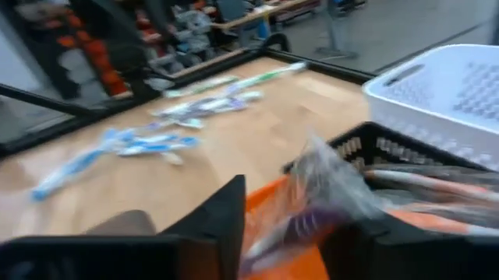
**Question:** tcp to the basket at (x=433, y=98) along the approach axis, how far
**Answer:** 21.5 cm

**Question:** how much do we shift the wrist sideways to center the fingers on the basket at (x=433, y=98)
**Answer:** 21.7 cm to the right

